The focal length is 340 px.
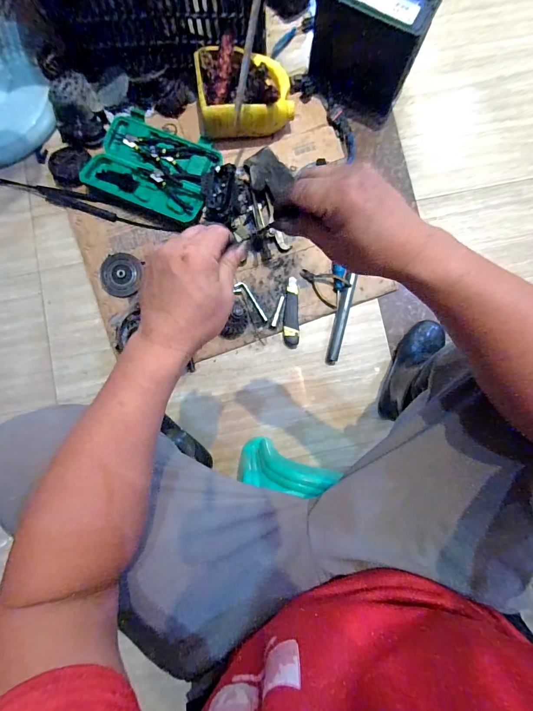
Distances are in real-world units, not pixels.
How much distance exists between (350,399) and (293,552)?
0.46 meters

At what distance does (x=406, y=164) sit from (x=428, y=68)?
0.33m

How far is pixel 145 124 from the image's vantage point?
0.85m

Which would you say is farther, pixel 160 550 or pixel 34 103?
pixel 34 103

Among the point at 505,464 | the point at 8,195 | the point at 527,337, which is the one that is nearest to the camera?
the point at 527,337

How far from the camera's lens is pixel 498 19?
0.90 meters

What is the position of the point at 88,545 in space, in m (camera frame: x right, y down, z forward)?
(-0.133, 0.142, 0.253)

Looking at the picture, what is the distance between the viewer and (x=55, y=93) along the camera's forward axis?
2.760 feet

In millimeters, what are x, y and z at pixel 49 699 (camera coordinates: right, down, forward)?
(-125, 198, 195)

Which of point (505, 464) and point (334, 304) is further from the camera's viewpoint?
point (334, 304)

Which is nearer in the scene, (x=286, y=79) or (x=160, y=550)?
(x=160, y=550)

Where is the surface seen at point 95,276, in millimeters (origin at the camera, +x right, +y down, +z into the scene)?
(-420, -193, 830)

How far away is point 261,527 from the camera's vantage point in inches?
15.98

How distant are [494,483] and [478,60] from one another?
1120mm

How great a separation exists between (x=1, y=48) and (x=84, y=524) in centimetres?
123.6

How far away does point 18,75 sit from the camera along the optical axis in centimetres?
87.0

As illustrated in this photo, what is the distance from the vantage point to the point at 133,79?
2.774ft

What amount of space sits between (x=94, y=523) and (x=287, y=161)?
0.86 metres

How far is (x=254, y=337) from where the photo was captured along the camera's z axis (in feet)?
2.68

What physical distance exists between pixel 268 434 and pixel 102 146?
83.2 centimetres

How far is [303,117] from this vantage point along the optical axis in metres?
0.88

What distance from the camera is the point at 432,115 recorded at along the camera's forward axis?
0.95 meters

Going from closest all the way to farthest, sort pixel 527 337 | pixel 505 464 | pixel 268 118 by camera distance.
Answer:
pixel 527 337, pixel 505 464, pixel 268 118
